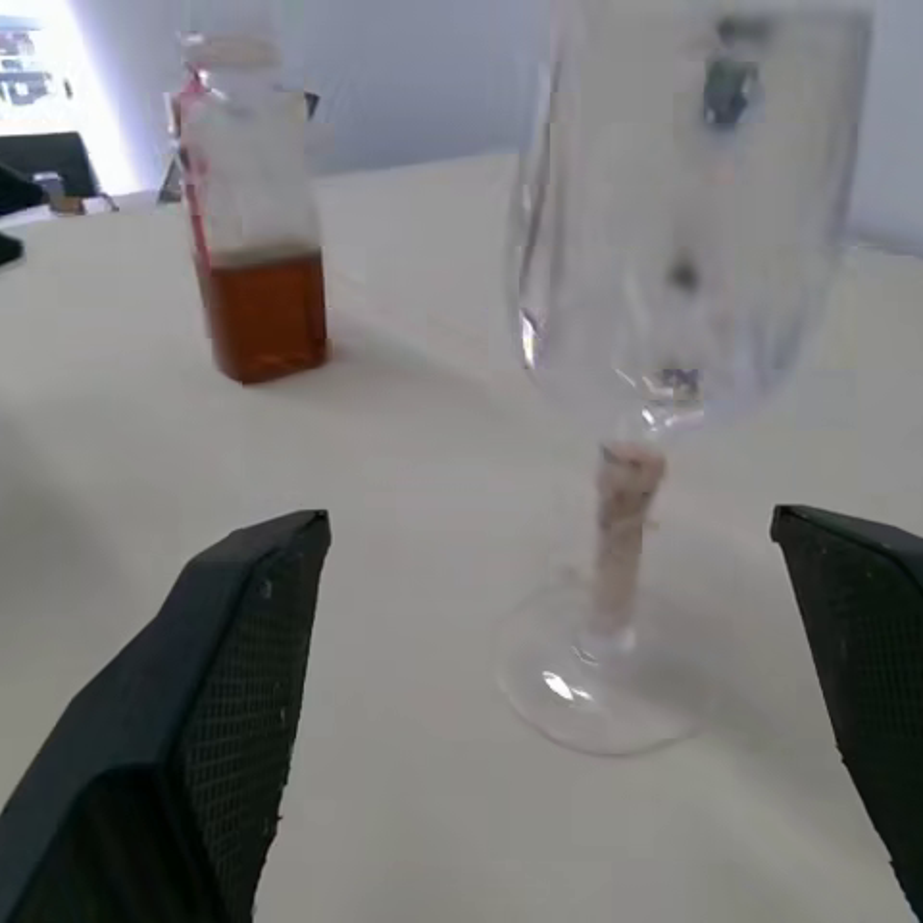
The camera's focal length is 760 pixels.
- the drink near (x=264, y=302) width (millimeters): 58
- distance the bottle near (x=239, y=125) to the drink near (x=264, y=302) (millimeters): 82
